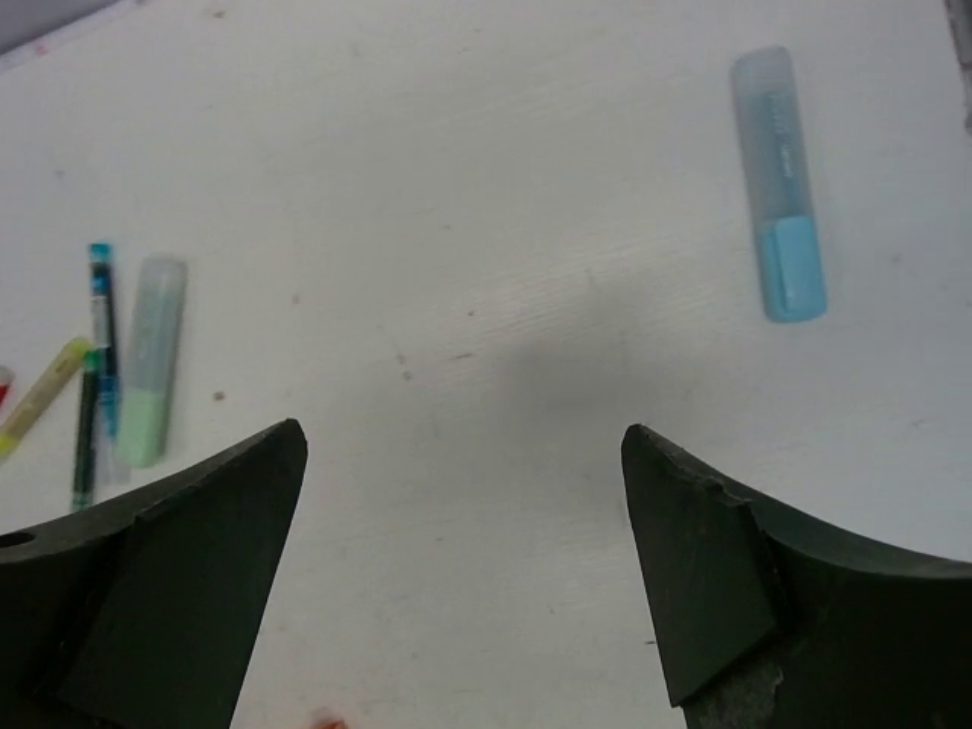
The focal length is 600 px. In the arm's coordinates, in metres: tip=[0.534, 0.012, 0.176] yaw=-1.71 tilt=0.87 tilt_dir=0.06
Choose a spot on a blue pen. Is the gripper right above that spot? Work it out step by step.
Blue pen: pixel (99, 251)
Where the gripper would land: (542, 394)
Error right in the picture ≈ -0.255 m
Error up in the picture ≈ 0.075 m
Picture right, in the arm's axes = (cos(yaw), sin(yaw)) = (cos(-1.71), sin(-1.71)) = (-0.139, -0.990)
Picture up, in the arm's axes = (-sin(yaw), cos(yaw)) = (0.990, -0.139)
Move = error right × picture right + error up × picture up = -0.255 × (-0.139, -0.990) + 0.075 × (0.990, -0.139) = (0.110, 0.242) m
Target = tip + move = (0.534, 0.012) + (0.110, 0.242) = (0.644, 0.254) m
Length of the move = √(0.110² + 0.242²) = 0.266 m
Lined up (within 0.02 m)? 0.266 ≥ 0.02, so no
